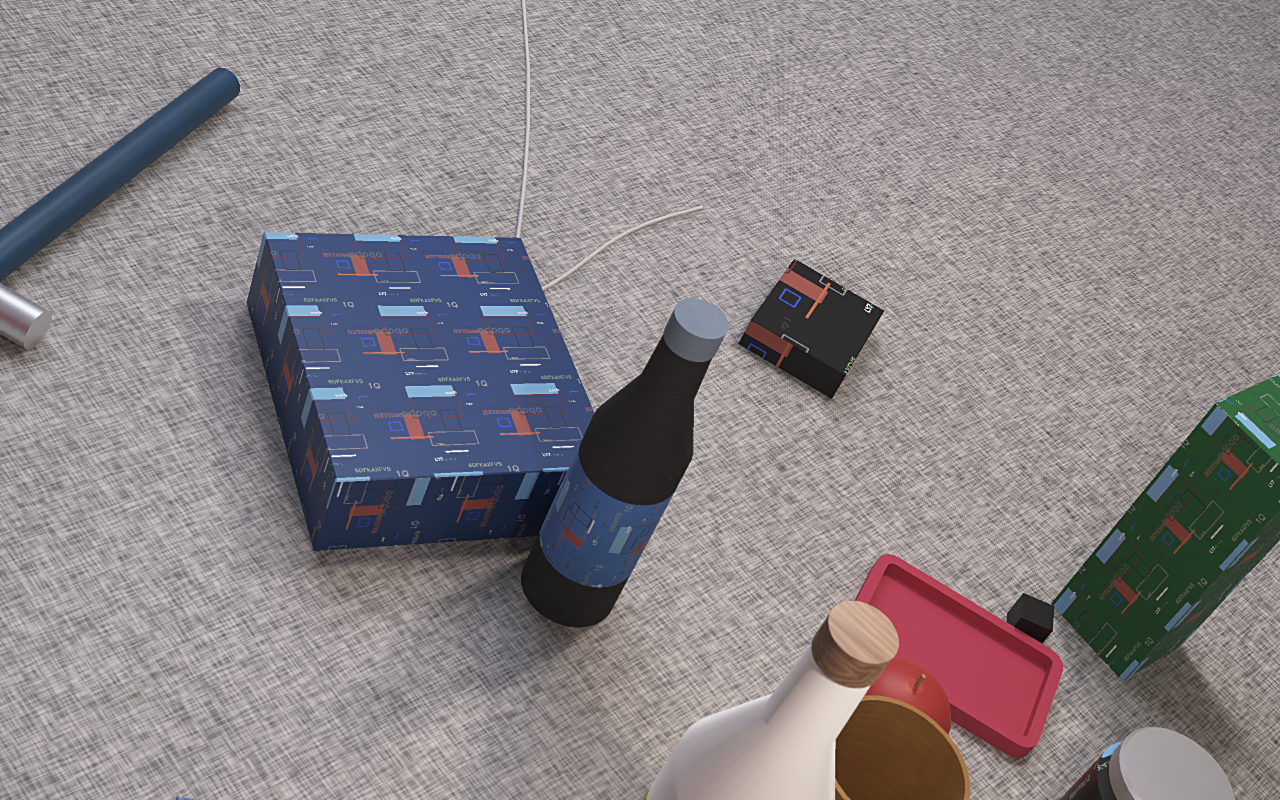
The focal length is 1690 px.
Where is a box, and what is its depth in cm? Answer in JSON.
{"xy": [415, 385], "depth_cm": 101.0}
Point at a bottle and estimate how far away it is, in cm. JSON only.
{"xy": [623, 476], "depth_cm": 91.5}
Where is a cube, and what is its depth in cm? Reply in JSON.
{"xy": [1032, 617], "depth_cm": 111.0}
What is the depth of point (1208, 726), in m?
1.129
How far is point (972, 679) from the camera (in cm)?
108.2
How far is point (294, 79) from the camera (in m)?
1.283
